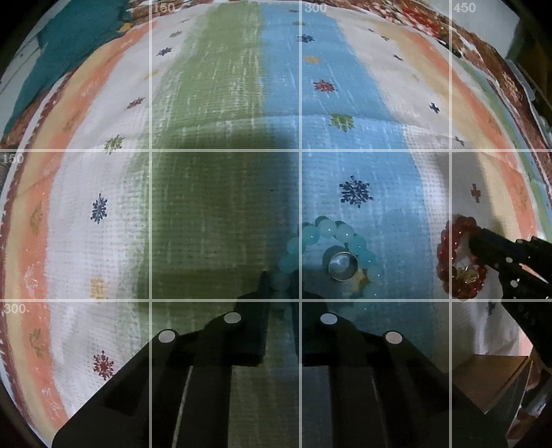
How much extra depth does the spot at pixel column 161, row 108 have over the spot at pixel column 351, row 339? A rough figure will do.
3 in
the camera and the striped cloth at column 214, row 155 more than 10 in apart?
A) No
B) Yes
A
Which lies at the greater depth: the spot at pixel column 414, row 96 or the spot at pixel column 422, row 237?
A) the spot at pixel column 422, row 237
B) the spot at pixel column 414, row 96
B
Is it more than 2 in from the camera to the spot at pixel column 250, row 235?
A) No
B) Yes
B
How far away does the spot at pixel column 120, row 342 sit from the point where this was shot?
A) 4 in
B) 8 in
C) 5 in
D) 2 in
A
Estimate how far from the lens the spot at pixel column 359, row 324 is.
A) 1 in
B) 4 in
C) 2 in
B
